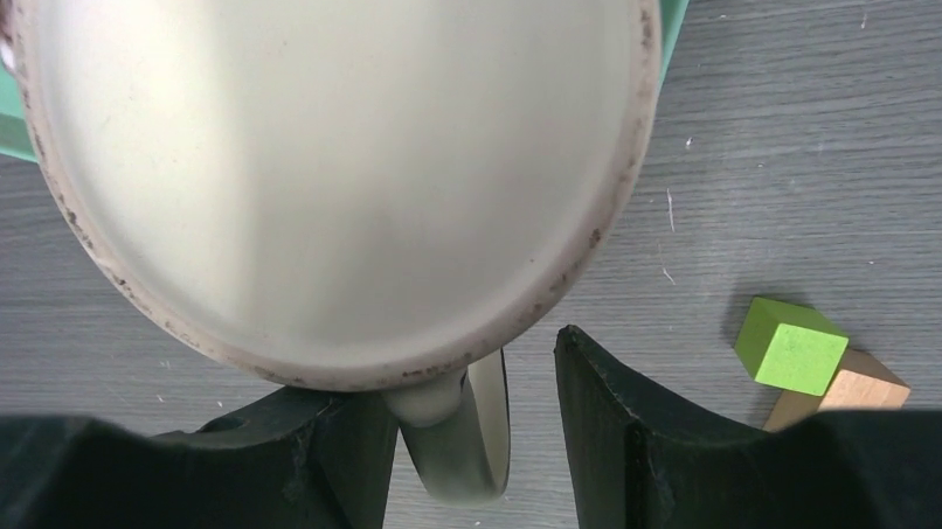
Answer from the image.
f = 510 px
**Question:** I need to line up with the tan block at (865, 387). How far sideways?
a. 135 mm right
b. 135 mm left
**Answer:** a

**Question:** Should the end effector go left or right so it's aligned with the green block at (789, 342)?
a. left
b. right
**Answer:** b

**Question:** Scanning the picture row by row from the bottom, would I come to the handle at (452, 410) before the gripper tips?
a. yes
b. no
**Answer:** a

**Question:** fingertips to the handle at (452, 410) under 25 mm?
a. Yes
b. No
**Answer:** b

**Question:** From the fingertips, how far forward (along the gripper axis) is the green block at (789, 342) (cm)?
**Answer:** 1.1 cm

